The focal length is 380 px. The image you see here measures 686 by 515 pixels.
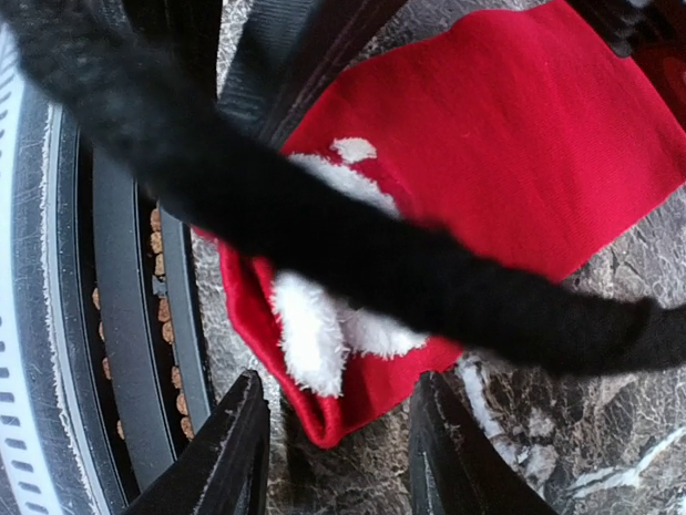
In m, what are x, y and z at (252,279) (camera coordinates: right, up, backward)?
(-0.020, -0.005, -0.082)

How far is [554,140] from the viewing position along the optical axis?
0.096 metres

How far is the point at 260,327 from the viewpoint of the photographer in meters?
0.081

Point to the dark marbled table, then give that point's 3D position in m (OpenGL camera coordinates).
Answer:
[612, 435], at (0.089, -0.058, -0.094)

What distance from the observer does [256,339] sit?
0.265ft

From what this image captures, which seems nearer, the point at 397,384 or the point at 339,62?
the point at 339,62

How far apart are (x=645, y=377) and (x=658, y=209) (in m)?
0.056

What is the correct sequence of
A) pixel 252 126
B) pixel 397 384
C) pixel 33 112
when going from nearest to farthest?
pixel 252 126, pixel 397 384, pixel 33 112

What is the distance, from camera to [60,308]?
0.112 meters

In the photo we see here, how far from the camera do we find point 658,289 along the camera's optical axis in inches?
3.78

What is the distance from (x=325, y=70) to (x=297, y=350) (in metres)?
0.051

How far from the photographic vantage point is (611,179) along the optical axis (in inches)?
3.71

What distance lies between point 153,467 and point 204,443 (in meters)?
0.082

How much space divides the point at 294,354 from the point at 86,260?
97 millimetres

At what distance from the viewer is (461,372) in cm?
10.1

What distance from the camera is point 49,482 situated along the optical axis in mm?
106

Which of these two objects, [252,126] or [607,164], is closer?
[252,126]

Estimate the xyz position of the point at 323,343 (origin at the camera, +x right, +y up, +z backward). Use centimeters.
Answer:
(-0.4, -1.6, -6.9)
